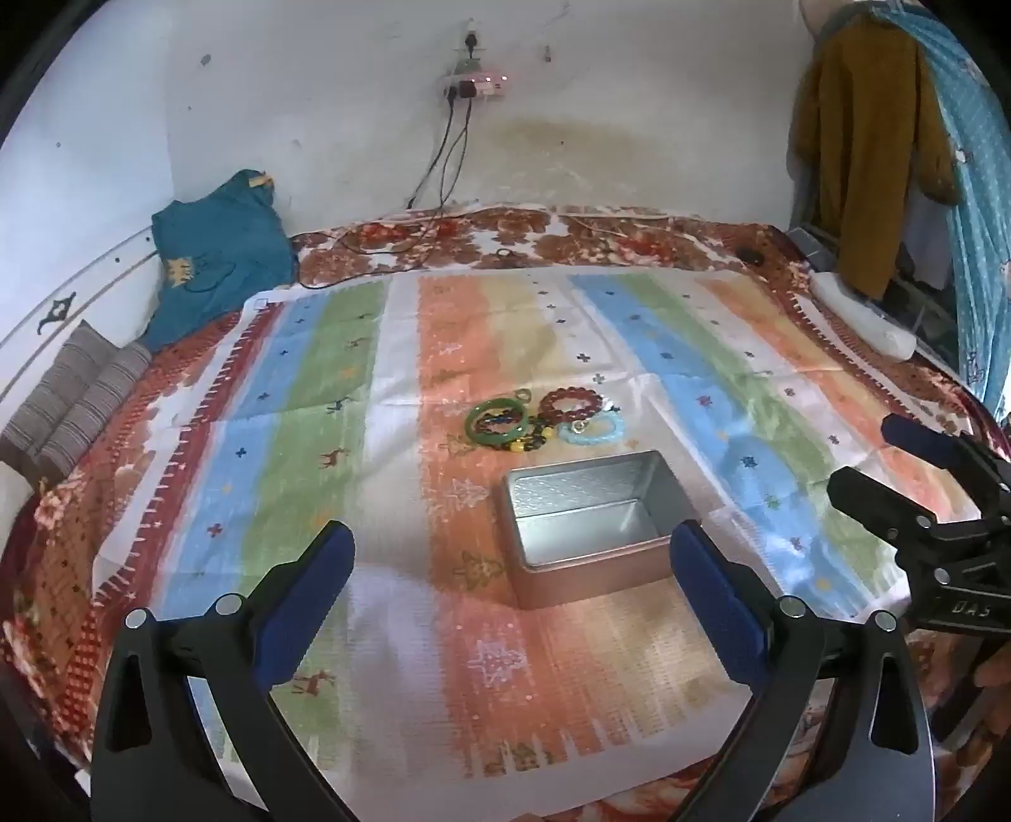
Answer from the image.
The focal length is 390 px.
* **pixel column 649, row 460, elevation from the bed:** 51 mm.
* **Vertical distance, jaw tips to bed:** 174 mm.
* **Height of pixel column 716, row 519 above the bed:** 16 mm.
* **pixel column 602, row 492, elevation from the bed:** 19 mm.
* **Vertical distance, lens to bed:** 287 mm.
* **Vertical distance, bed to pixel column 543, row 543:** 0 mm.
